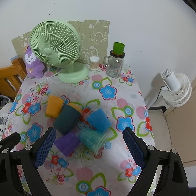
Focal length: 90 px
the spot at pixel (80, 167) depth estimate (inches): 9.8
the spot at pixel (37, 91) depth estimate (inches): 16.8
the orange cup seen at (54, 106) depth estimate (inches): 12.7
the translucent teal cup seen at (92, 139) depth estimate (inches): 10.0
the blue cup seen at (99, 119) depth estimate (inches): 11.7
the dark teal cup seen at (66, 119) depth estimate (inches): 11.7
